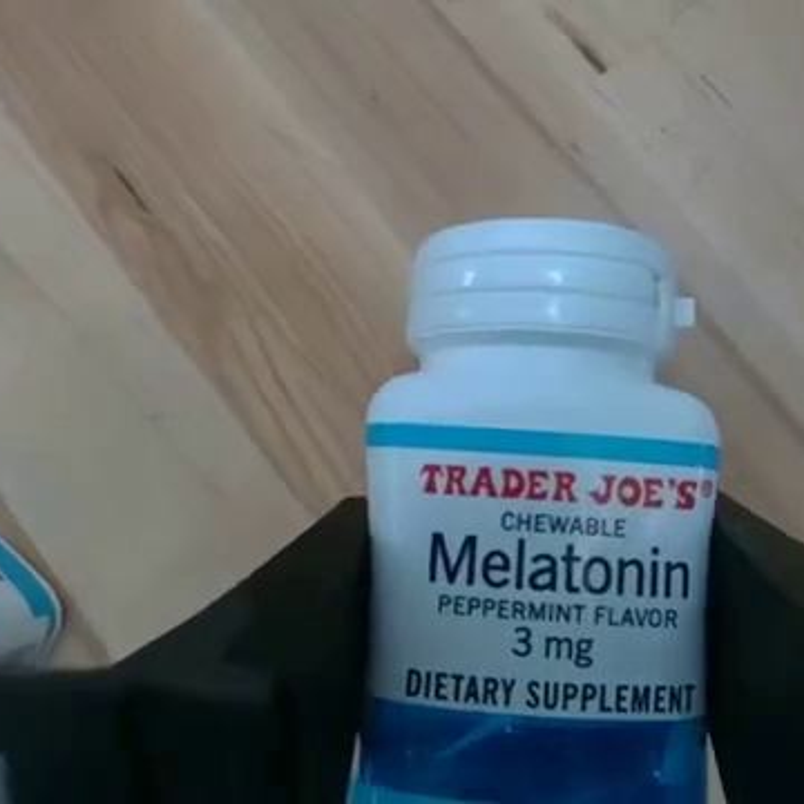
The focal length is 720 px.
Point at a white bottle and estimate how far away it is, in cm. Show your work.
Pixel: (546, 456)
Opposite edges: (371, 508), (710, 519)
Apparent span = √((710 − 371)² + (519 − 508)²) = 339 px
True span ≈ 4.1 cm
Distance from the camera = focal length × true span ÷ apparent span = 720 × 4.1 ÷ 339 = 8.7 cm
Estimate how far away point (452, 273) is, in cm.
9.1
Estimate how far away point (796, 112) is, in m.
0.13
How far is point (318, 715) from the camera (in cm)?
7.0
